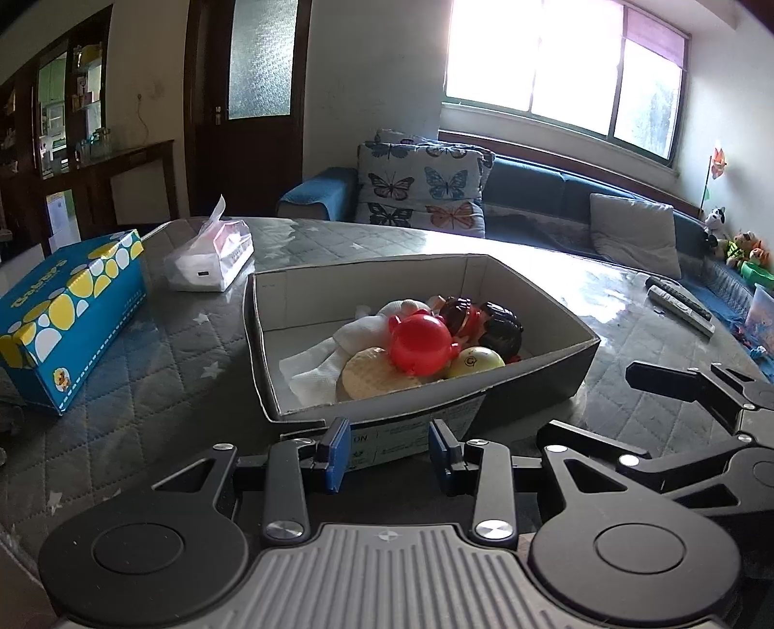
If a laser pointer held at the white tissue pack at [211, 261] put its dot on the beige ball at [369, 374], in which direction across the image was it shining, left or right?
Right.
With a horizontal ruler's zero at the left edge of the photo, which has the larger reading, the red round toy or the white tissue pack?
The red round toy.
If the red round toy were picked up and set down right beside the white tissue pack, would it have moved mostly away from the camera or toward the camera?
Away from the camera.
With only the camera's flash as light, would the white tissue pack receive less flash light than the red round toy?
Yes.
